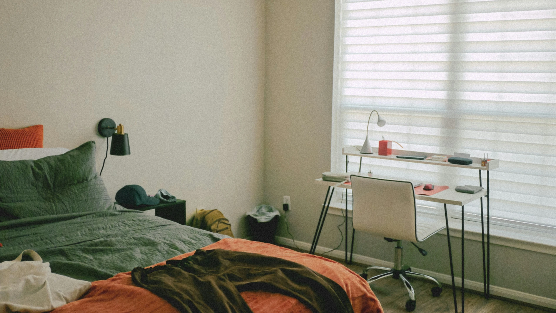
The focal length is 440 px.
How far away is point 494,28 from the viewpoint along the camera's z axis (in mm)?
2965

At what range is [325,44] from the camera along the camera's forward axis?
12.1ft

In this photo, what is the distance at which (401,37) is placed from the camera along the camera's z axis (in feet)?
11.0

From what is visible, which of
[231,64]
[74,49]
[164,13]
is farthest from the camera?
[231,64]

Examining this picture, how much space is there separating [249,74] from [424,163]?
1.73 m

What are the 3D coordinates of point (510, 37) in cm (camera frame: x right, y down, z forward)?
(155, -79, 292)

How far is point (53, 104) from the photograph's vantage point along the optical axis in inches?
103

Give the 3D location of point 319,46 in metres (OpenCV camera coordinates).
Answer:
(0.35, -0.94, 3.73)

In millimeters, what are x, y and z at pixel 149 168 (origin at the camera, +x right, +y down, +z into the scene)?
(-931, 84, 3174)

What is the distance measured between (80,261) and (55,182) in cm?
69

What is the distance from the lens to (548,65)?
282 centimetres

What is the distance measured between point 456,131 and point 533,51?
2.31 ft

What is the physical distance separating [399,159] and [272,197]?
1.49 m

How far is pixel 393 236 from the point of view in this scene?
9.04 feet

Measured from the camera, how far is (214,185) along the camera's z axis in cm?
372

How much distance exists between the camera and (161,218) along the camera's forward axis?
232 cm

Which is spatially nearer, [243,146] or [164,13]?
[164,13]

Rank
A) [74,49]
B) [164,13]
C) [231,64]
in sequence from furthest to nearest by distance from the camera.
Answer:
[231,64] → [164,13] → [74,49]

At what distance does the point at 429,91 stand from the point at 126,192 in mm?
2261

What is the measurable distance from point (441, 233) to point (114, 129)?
7.99ft

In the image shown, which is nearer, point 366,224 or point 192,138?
point 366,224

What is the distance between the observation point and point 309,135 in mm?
3859

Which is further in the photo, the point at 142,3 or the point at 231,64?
the point at 231,64
